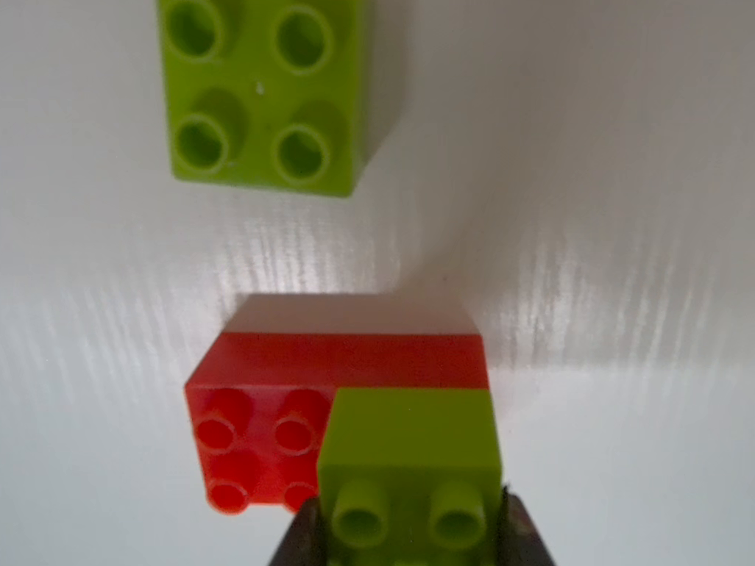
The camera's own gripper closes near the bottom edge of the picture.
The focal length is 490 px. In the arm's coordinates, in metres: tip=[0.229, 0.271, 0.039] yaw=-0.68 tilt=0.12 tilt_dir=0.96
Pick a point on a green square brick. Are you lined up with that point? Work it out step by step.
Green square brick: at (262, 42)
Going straight down, the gripper lands at: (417, 531)
Offset right in the picture ≈ -0.025 m
Offset up in the picture ≈ 0.082 m
Picture right, in the arm's axes = (cos(yaw), sin(yaw)) = (cos(-0.68), sin(-0.68)) = (0.778, -0.629)
Picture up, in the arm's axes = (-sin(yaw), cos(yaw)) = (0.629, 0.778)
Move = offset right × picture right + offset up × picture up = -0.025 × (0.778, -0.629) + 0.082 × (0.629, 0.778) = (0.032, 0.080) m
New position = tip + move = (0.229, 0.271) + (0.032, 0.080) = (0.261, 0.351) m
Distance to move = √(0.032² + 0.080²) = 0.086 m
Lined up (within 0.02 m)? 0.086 ≥ 0.02, so no
